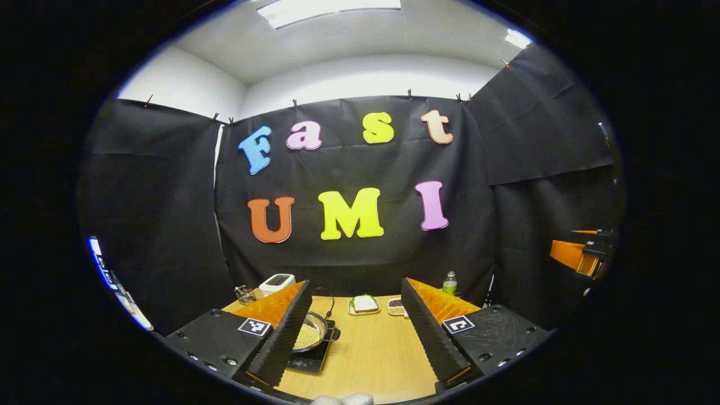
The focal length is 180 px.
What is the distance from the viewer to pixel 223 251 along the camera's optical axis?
2.966 ft

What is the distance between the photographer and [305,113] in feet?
3.40

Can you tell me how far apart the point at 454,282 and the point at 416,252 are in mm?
346

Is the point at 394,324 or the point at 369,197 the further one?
the point at 369,197

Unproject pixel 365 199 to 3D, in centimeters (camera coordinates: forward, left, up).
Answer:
(98.0, -4.0, 3.0)

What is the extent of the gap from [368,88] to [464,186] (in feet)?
3.40

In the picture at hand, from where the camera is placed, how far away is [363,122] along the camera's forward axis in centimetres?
100.3

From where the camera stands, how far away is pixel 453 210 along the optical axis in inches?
36.30

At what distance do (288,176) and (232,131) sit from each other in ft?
2.30

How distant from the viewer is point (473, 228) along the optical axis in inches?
34.49

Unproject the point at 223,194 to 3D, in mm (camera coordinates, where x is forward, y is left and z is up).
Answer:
(945, 901, 79)

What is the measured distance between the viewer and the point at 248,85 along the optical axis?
4.218 feet

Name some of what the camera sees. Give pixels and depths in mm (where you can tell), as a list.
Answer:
- steel pot [311,336]: 444 mm
- cooktop [312,359]
- sandwich plate [364,304]: 700 mm

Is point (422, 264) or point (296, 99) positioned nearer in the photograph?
point (422, 264)

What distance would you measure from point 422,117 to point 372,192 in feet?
2.11

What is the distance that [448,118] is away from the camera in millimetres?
943

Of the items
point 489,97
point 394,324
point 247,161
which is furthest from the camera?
point 247,161

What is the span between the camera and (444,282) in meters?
0.62
